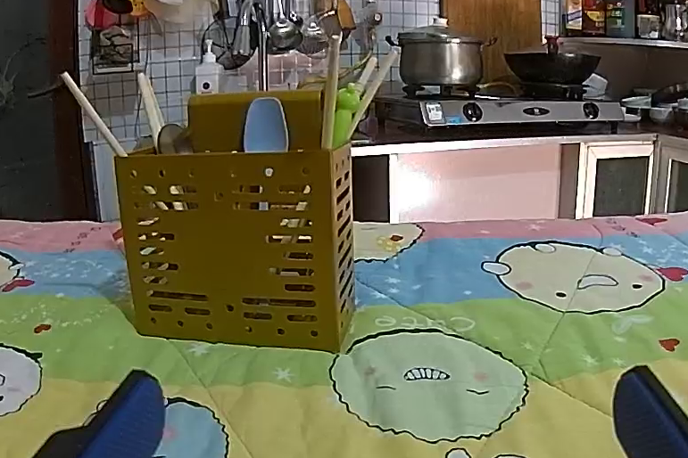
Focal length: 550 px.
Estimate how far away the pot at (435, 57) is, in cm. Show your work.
Physical size ≈ 23.0 cm
Opposite edges: (401, 52), (482, 55)
Apparent size = √((482 − 401)² + (55 − 52)²) = 81 px
Distance from the camera = focal length × physical size / apparent size = 550 × 23.0 / 81 = 156.2 cm
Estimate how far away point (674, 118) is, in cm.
181.1
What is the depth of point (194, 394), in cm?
29.0
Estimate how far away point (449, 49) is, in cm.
147.5
